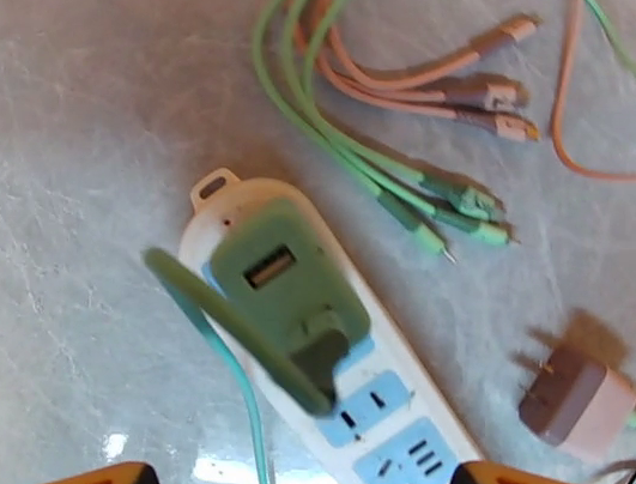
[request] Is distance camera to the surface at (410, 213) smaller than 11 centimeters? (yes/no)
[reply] no
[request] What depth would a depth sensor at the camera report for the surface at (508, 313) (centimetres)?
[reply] 20.2 centimeters
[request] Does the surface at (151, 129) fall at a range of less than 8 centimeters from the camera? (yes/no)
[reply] no
